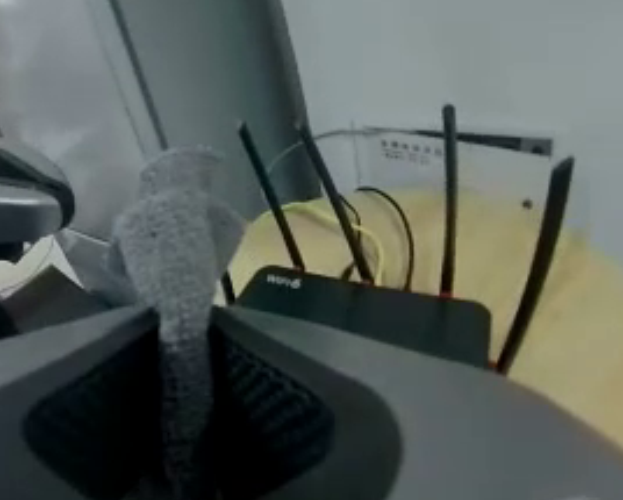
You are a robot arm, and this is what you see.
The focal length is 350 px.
Operator: At what distance from the camera does the spot at pixel 498,224 appear?
A. 88.7 cm
B. 48.7 cm
C. 26.7 cm
D. 161.7 cm
Robot: B. 48.7 cm
Operator: Estimate the distance that separates the spot at pixel 84,103 and the router at 366,315.
A. 22.4 cm
B. 46.9 cm
Robot: B. 46.9 cm
Operator: The router at 366,315 closer than 20 cm to the lens?
A. No
B. Yes
Robot: A. No
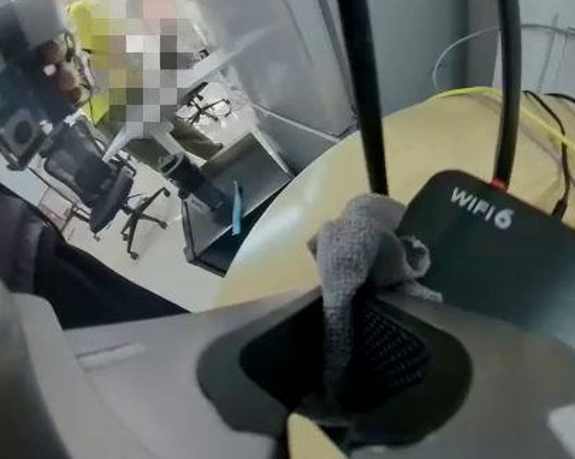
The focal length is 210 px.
Operator: At what distance from the camera does the spot at pixel 347,146 appear?
A. 8.9 cm
B. 14.0 cm
C. 34.6 cm
D. 22.0 cm
Robot: D. 22.0 cm
Operator: Estimate the distance that separates the spot at pixel 347,146 and the spot at pixel 408,155.
A. 2.7 cm
B. 7.0 cm
C. 1.7 cm
D. 4.4 cm
Robot: B. 7.0 cm
Operator: The spot at pixel 408,155 closer than 10 cm to the lens?
A. Yes
B. No
Robot: B. No
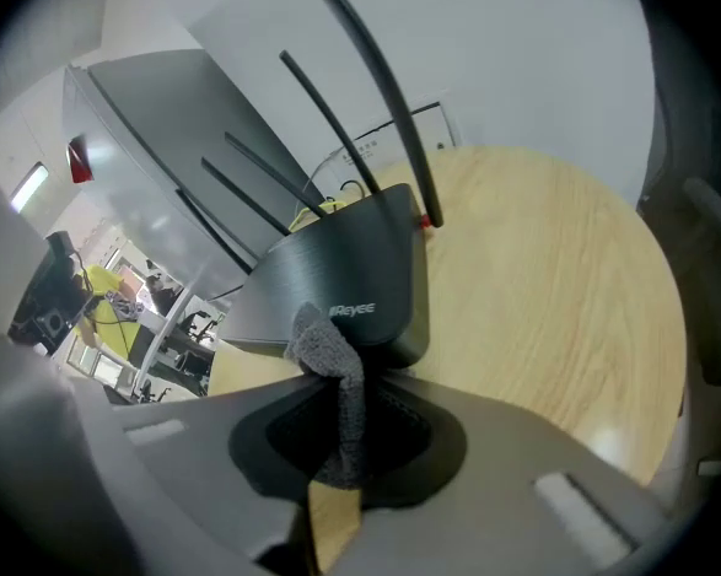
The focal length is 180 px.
Operator: At what distance from the camera does the spot at pixel 382,194 appear?
A. 29.5 cm
B. 6.0 cm
C. 17.3 cm
D. 10.2 cm
Robot: C. 17.3 cm
Operator: Estimate the distance that separates the cloth at 331,349 and the spot at pixel 263,337.
A. 3.8 cm
B. 7.1 cm
C. 2.0 cm
D. 13.3 cm
Robot: B. 7.1 cm
Operator: The spot at pixel 240,334 closer than 40 cm to the lens?
A. Yes
B. No
Robot: A. Yes
